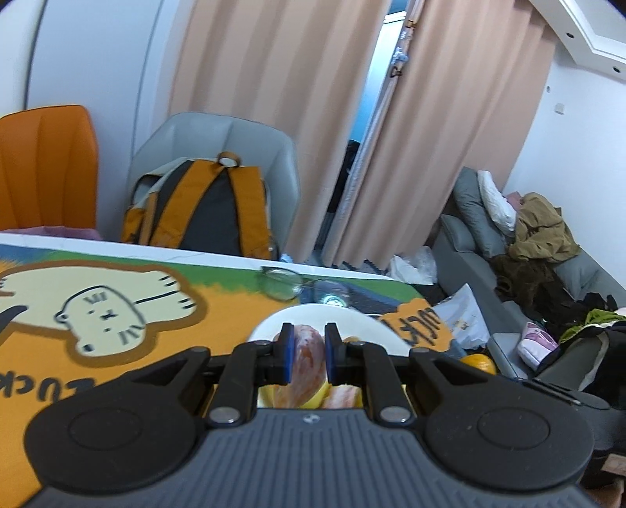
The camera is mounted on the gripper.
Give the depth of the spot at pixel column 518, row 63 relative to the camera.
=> Approximately 134 centimetres.
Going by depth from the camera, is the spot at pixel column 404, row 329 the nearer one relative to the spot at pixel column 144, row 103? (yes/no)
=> yes
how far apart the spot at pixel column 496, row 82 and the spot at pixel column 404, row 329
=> They're about 200 centimetres apart.
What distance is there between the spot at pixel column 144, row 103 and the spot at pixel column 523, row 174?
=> About 262 centimetres.
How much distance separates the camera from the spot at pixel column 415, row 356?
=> It's roughly 9 centimetres from the lens.
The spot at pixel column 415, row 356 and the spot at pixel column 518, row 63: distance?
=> 244 centimetres
